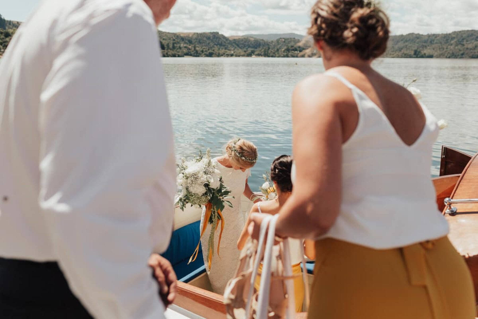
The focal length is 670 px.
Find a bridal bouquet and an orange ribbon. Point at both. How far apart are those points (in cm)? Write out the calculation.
Bridal bouquet: at (203, 193), depth ≈ 412.1 cm
Orange ribbon: at (202, 233), depth ≈ 426.0 cm
Gap across the image ≈ 25.7 cm
Depth gap = 426.0 - 412.1 = 13.9 cm
Total distance = sqrt(gap across the image^2 + depth gap^2) = sqrt(25.7^2 + 13.9^2) = 29.2 cm
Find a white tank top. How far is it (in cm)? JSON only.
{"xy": [385, 183], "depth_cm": 212.9}
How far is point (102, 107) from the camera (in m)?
1.84
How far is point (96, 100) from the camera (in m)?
1.84
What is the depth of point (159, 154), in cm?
187.5
